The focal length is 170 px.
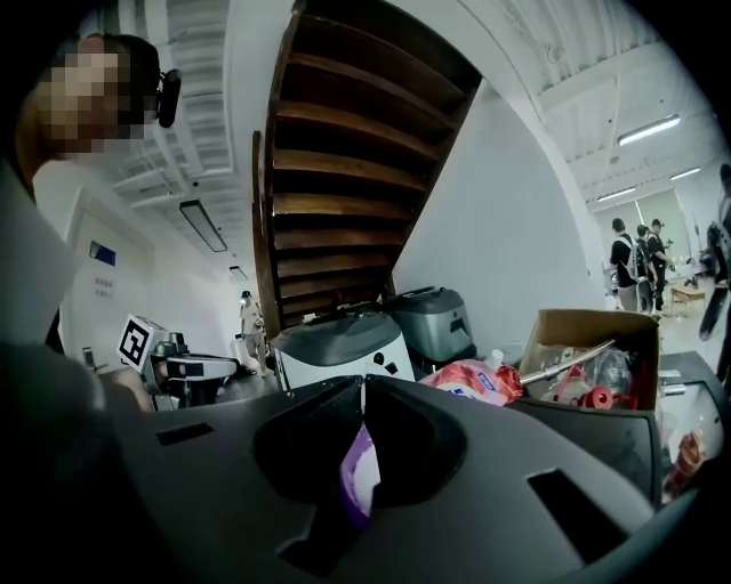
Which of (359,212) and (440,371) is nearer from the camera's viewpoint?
(440,371)

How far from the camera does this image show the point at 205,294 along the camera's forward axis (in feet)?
8.11

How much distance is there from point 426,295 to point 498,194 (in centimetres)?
85.2

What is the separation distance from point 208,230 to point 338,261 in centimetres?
164.9

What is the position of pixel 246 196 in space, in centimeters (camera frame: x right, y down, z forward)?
(-118.2, -95.5, 140.8)

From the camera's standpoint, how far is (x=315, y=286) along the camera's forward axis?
1.68 metres

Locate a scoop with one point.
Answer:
(359, 485)

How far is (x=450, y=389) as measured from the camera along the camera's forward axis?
0.26 metres

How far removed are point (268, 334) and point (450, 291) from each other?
155.9 centimetres

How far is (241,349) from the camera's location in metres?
3.54

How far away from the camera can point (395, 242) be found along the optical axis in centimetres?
164.7

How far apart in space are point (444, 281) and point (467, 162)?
953 mm

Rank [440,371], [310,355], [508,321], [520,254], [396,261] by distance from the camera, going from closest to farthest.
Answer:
[440,371] < [310,355] < [520,254] < [508,321] < [396,261]

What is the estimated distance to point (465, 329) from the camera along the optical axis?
41.92 inches

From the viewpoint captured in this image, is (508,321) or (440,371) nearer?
(440,371)

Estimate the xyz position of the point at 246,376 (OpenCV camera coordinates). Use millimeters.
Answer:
(-2519, 1839, 3052)

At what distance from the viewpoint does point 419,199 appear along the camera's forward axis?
4.512 ft

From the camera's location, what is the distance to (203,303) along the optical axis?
2387mm
